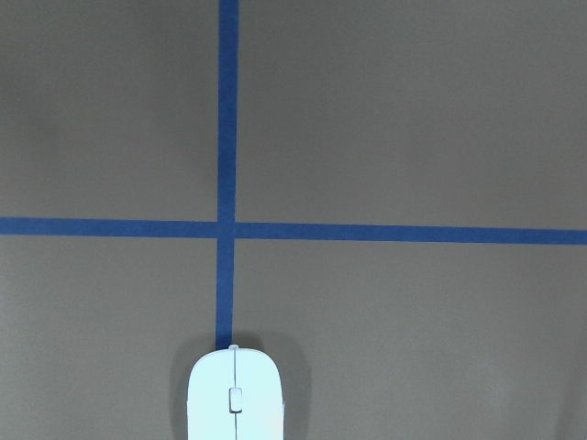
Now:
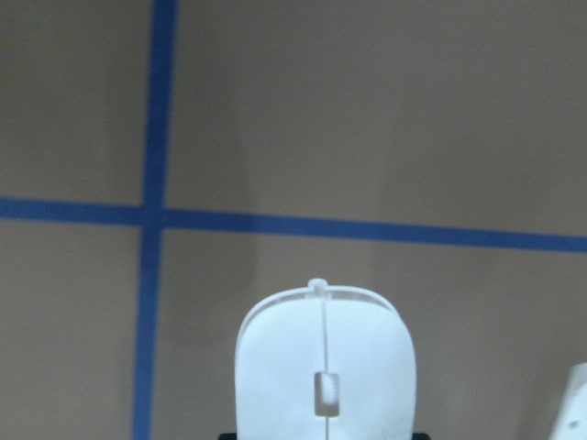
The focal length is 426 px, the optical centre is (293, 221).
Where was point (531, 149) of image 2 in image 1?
out of view
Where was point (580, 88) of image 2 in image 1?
out of view
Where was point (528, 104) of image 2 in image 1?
out of view
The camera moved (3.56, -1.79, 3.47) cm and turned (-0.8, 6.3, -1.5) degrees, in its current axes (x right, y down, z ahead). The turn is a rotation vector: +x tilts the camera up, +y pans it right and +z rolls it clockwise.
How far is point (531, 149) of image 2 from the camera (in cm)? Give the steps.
In image 1: out of view, so can't triangulate
Depth ≈ 23.8 cm
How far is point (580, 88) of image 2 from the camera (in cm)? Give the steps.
In image 1: out of view, so can't triangulate
Depth ≈ 23.4 cm
